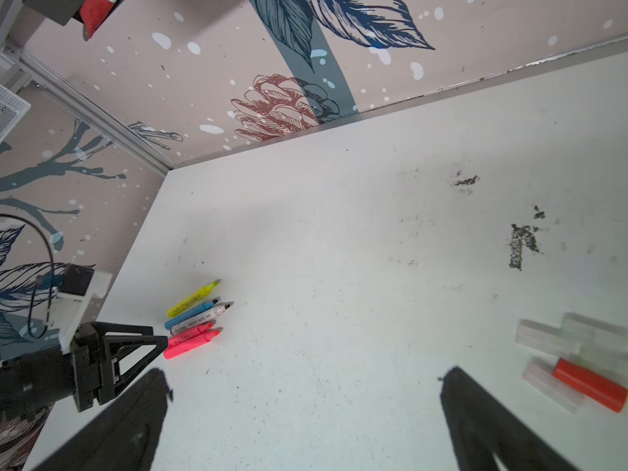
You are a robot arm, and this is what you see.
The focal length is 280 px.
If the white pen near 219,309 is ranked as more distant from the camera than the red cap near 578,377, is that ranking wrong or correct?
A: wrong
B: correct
B
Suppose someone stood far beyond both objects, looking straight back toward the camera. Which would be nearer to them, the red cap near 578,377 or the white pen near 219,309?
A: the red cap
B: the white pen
B
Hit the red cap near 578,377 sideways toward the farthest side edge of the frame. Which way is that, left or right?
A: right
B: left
B
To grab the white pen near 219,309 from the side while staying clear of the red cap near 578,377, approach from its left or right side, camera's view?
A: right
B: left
B
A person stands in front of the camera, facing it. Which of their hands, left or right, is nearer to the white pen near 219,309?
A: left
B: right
B
